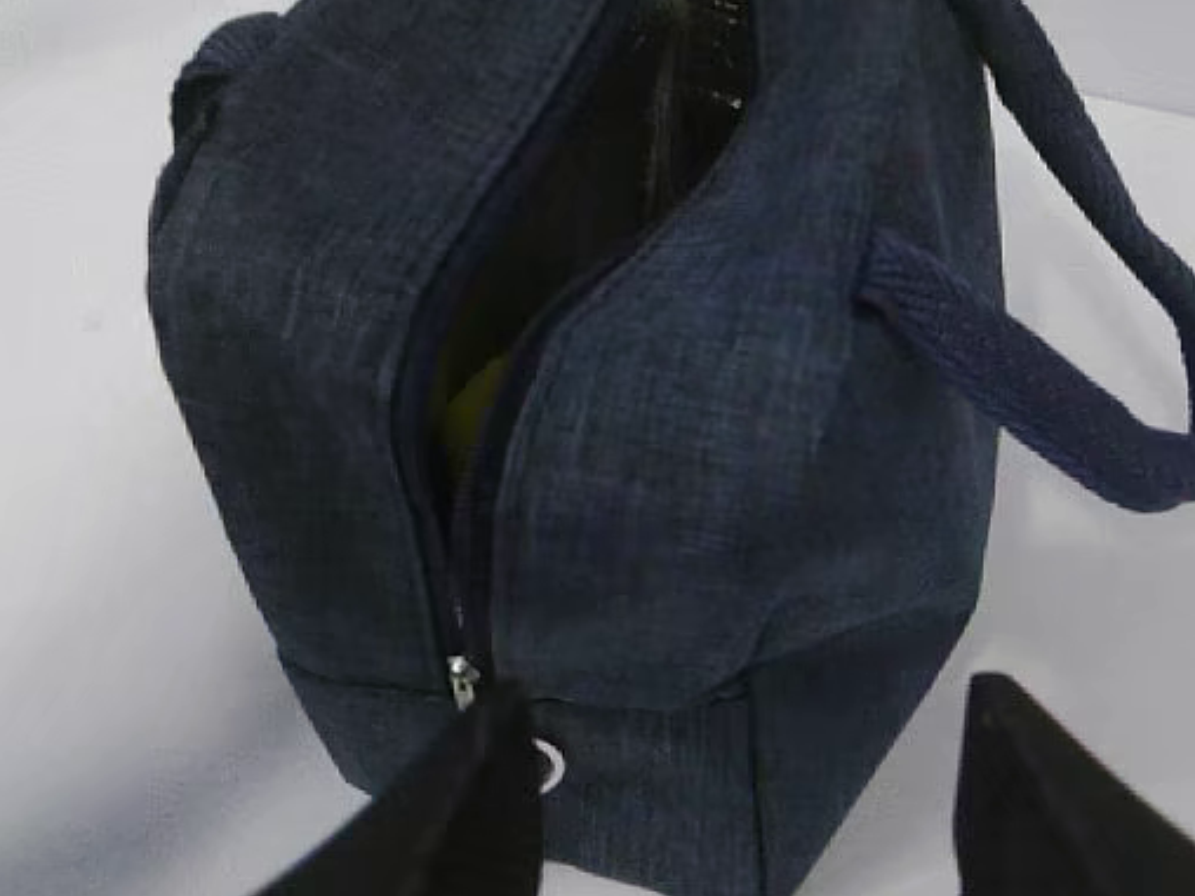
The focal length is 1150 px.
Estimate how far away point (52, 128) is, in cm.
57.8
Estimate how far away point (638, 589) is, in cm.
18.4
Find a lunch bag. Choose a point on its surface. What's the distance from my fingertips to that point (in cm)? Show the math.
Where the fingertips would meet: pixel (741, 756), depth ≈ 12.1 cm
Lunch bag: pixel (598, 363), depth ≈ 17.8 cm
Forward = object depth − fingertip depth = 17.8 − 12.1 = 5.7 cm
Right of the fingertips ≈ -2.3 cm
Down from the fingertips ≈ -4.9 cm
Distance = √(forward² + right² + down²) = √(5.7² + (-2.3)² + (-4.9)²) = 7.9 cm
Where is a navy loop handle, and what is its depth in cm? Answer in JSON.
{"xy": [1137, 464], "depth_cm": 19.4}
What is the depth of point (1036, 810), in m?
0.09
